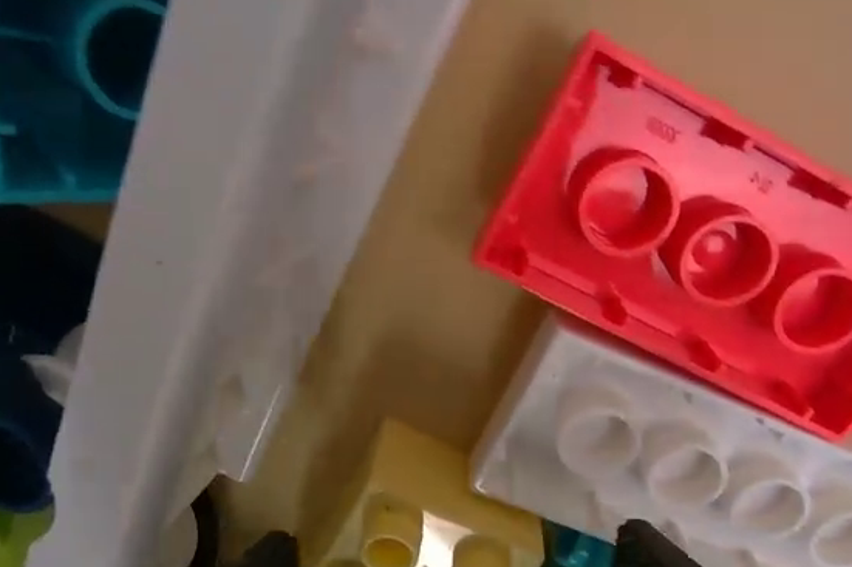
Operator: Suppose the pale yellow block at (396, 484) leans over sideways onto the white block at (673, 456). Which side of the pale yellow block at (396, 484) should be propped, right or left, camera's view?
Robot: right
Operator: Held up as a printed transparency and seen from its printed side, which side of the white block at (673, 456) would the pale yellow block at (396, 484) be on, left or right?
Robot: left
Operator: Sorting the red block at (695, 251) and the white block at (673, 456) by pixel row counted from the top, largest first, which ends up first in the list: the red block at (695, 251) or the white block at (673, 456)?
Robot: the white block
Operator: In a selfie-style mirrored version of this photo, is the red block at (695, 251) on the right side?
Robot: no
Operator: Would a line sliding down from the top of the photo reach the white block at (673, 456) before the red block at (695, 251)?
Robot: no
